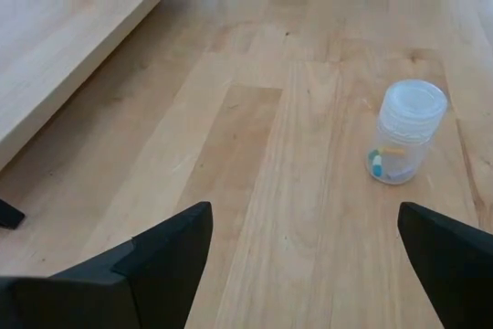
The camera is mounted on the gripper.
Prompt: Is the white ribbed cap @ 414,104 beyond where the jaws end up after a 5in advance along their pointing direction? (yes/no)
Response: No.

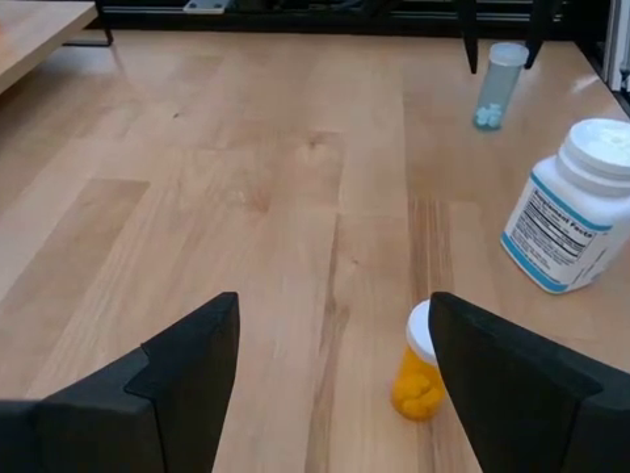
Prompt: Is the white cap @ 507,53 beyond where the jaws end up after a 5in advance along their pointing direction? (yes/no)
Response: Yes.

